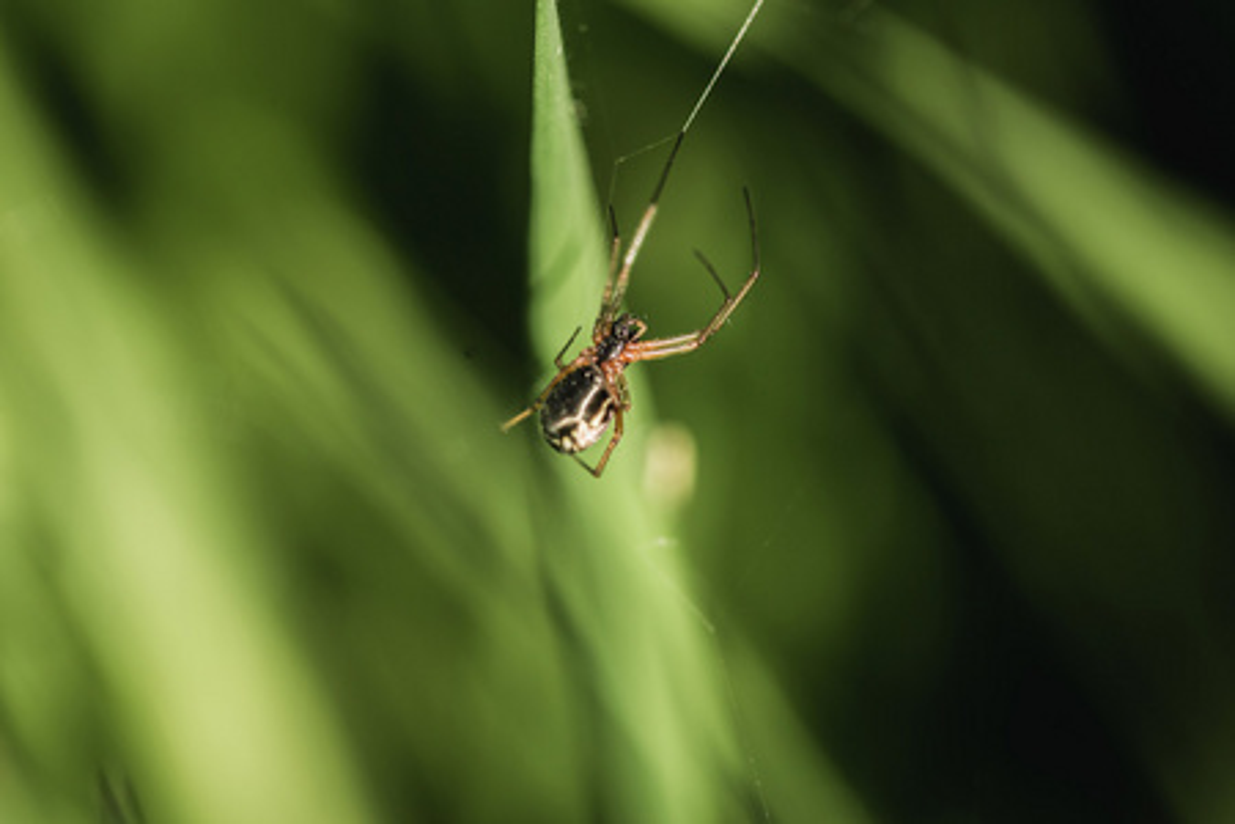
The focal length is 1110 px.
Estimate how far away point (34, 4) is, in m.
0.034
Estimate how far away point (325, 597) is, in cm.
3.8
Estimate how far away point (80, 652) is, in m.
0.035
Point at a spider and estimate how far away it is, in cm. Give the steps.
Position in the image: (621, 347)
Endpoints: (555, 449), (745, 190)
Apparent size = sqrt((745 - 555)^2 + (449 - 190)^2) = 321 px
Actual size ≈ 1.2 cm
Depth = focal length * actual size / apparent size = 1110 * 1.2 / 321 = 4.1 cm
